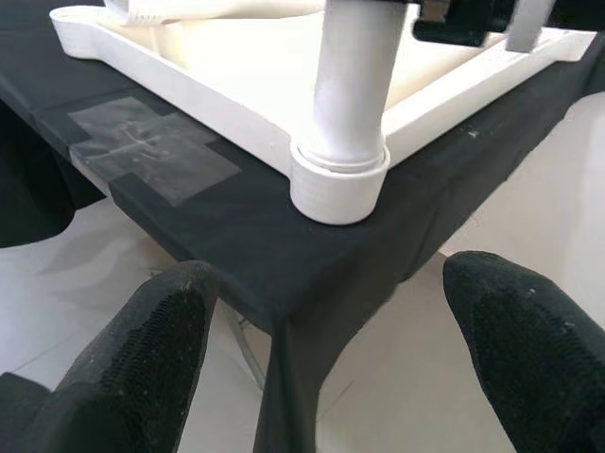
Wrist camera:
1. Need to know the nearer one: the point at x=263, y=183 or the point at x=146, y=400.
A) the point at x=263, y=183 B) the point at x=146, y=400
B
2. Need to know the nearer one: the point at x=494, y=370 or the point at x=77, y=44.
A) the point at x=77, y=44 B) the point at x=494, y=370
B
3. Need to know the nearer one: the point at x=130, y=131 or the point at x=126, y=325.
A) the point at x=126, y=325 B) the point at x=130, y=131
A
